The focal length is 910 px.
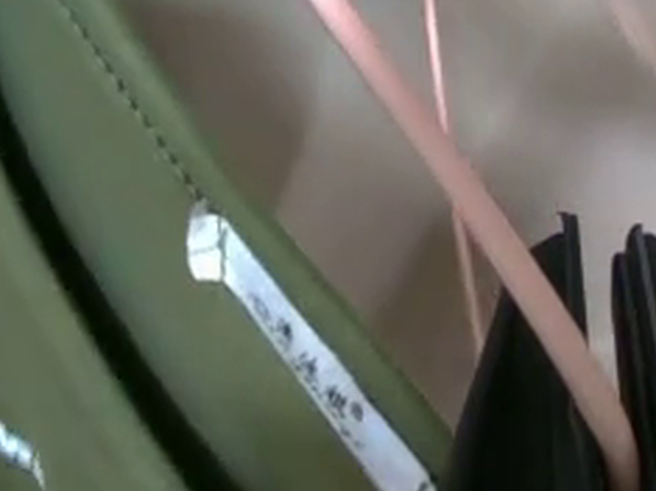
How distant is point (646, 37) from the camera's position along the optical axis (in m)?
0.43

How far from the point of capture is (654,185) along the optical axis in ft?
1.73

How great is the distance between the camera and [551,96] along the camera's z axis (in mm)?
493

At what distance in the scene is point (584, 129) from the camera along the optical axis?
505 mm
